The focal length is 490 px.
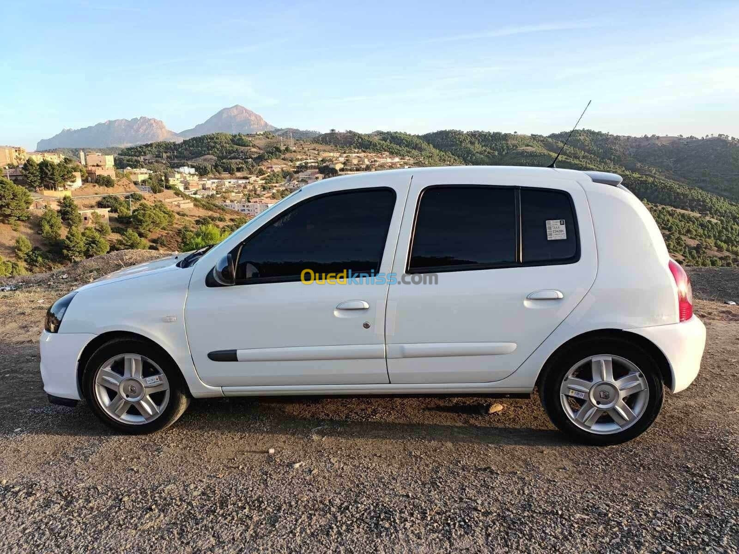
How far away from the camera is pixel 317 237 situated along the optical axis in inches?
129

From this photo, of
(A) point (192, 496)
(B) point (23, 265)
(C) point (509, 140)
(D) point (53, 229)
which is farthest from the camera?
(C) point (509, 140)

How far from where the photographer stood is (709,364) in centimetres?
480

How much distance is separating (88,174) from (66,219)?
1069 inches

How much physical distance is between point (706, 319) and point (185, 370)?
671 centimetres

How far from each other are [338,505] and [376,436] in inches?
31.7

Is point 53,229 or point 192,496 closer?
point 192,496

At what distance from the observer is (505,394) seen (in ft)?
11.0

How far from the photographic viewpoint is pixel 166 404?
346cm

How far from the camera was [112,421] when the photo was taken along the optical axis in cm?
348

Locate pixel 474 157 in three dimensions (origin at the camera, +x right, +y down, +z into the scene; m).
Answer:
(11.03, -12.58, 52.06)

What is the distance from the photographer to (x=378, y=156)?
6738 cm

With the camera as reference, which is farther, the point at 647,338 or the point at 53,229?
the point at 53,229

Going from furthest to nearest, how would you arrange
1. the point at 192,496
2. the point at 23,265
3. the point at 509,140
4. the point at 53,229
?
1. the point at 509,140
2. the point at 53,229
3. the point at 23,265
4. the point at 192,496

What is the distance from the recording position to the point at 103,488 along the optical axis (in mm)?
2885

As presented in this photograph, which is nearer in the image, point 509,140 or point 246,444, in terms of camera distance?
point 246,444

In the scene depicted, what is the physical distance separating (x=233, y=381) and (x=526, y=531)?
2.03 meters

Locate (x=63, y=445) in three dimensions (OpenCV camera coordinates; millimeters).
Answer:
(-2129, 1173, 3432)

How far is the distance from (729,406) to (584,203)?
2.13m

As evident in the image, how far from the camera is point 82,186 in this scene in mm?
72312

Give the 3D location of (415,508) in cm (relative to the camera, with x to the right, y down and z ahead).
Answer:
(24, 121, 259)

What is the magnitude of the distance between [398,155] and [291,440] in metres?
63.6

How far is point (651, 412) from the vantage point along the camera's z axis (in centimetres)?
313
